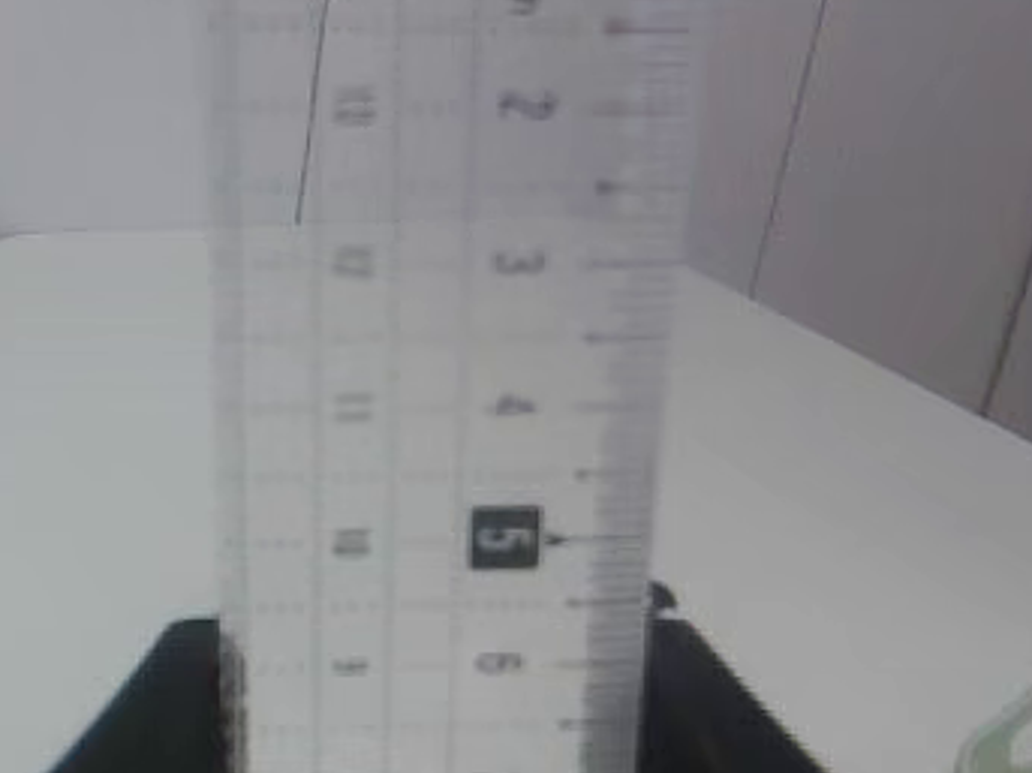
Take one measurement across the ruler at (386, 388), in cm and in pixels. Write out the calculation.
Real span: about 3.1 cm
Edge pixels: (218, 388), (660, 388)
Apparent span = 660 - 218 = 442 px
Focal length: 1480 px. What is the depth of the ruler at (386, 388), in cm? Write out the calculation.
Distance = focal length * real span / apparent span = 1480 * 3.1 / 442 = 10.4 cm
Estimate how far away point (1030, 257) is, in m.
1.26
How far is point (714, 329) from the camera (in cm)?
83.0
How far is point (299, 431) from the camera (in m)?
0.11
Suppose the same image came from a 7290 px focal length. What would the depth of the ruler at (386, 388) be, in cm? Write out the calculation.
Distance = focal length * real span / apparent span = 7290 * 3.1 / 442 = 51.1 cm
